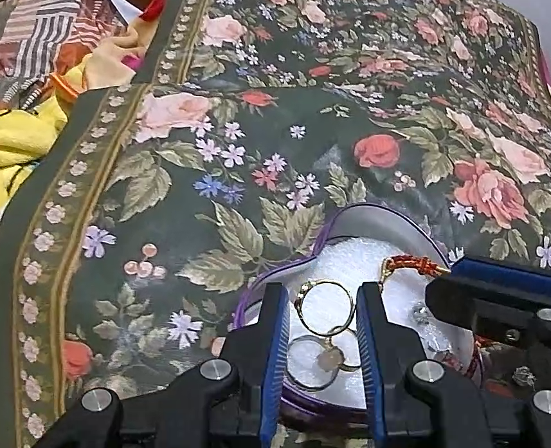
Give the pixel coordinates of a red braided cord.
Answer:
(411, 262)

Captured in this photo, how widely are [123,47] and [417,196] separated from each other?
45.2cm

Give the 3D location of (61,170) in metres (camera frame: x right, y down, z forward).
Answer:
(-0.130, -0.029, 0.211)

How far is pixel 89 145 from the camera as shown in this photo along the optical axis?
8.94 inches

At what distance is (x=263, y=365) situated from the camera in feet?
0.281

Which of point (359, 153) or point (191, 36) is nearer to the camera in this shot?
point (359, 153)

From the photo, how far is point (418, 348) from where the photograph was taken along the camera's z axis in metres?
0.088

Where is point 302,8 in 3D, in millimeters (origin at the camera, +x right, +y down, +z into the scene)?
(32, -313, 516)

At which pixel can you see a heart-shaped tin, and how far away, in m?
(345,213), 0.176 m

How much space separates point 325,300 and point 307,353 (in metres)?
0.025

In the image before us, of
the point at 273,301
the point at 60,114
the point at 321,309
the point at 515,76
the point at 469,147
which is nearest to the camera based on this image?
the point at 273,301

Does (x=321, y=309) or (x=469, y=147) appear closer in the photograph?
(x=321, y=309)

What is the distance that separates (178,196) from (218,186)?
2.2 cm

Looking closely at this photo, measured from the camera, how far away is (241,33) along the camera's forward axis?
42.7 centimetres

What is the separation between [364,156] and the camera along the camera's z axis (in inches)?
8.91

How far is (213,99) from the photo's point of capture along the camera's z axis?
0.811 ft

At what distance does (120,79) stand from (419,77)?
0.324 metres

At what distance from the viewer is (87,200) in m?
0.195

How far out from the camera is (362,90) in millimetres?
330
